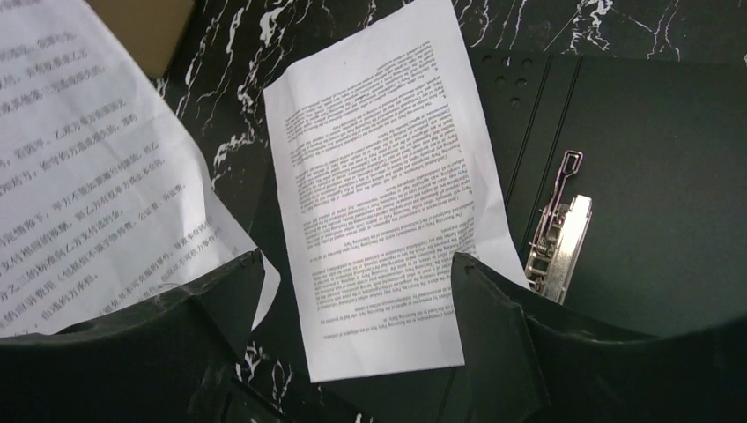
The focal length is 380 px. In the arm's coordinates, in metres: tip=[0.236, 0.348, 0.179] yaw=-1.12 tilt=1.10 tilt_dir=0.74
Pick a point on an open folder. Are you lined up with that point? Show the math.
Open folder: at (660, 167)
Spot straight below the gripper: (467, 265)
Error right in the picture ≈ 0.124 m
Error up in the picture ≈ 0.058 m
Picture right, in the arm's axes = (cos(yaw), sin(yaw)) = (cos(-1.12), sin(-1.12)) = (0.436, -0.900)
Picture up, in the arm's axes = (-sin(yaw), cos(yaw)) = (0.900, 0.436)
Move = error right × picture right + error up × picture up = 0.124 × (0.436, -0.900) + 0.058 × (0.900, 0.436) = (0.106, -0.086) m
New position = tip + move = (0.236, 0.348) + (0.106, -0.086) = (0.342, 0.262) m
Length of the move = √(0.106² + (-0.086)²) = 0.136 m
Lined up (within 0.02 m)? 0.136 ≥ 0.02, so no
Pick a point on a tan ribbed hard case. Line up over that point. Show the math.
Tan ribbed hard case: at (141, 27)
Spot straight below the gripper: (467, 265)
Error right in the picture ≈ -0.334 m
Error up in the picture ≈ 0.268 m
Picture right, in the arm's axes = (cos(yaw), sin(yaw)) = (cos(-1.12), sin(-1.12)) = (0.436, -0.900)
Picture up, in the arm's axes = (-sin(yaw), cos(yaw)) = (0.900, 0.436)
Move = error right × picture right + error up × picture up = -0.334 × (0.436, -0.900) + 0.268 × (0.900, 0.436) = (0.096, 0.417) m
New position = tip + move = (0.236, 0.348) + (0.096, 0.417) = (0.332, 0.765) m
Length of the move = √(0.096² + 0.417²) = 0.428 m
Lined up before moving (within 0.02 m)? 0.428 ≥ 0.02, so no
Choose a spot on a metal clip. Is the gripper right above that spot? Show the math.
Metal clip: at (559, 239)
Spot straight below the gripper: (467, 265)
Error right in the picture ≈ 0.065 m
Error up in the picture ≈ 0.015 m
Picture right, in the arm's axes = (cos(yaw), sin(yaw)) = (cos(-1.12), sin(-1.12)) = (0.436, -0.900)
Picture up, in the arm's axes = (-sin(yaw), cos(yaw)) = (0.900, 0.436)
Move = error right × picture right + error up × picture up = 0.065 × (0.436, -0.900) + 0.015 × (0.900, 0.436) = (0.042, -0.052) m
New position = tip + move = (0.236, 0.348) + (0.042, -0.052) = (0.278, 0.296) m
Length of the move = √(0.042² + (-0.052)²) = 0.067 m
Lined up (within 0.02 m)? 0.067 ≥ 0.02, so no
